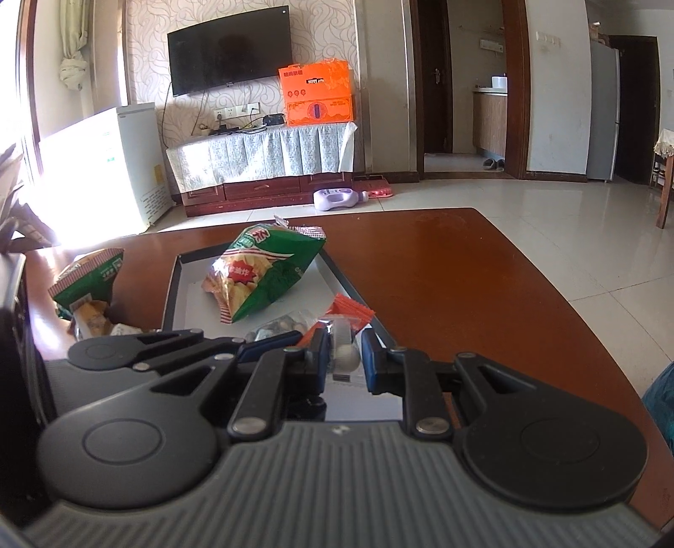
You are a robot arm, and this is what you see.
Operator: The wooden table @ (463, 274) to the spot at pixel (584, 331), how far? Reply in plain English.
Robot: distance from the wooden table @ (463, 274) to the spot at pixel (584, 331) is roughly 0.16 metres
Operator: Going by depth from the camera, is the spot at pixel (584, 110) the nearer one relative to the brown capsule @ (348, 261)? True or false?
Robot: I don't see a brown capsule.
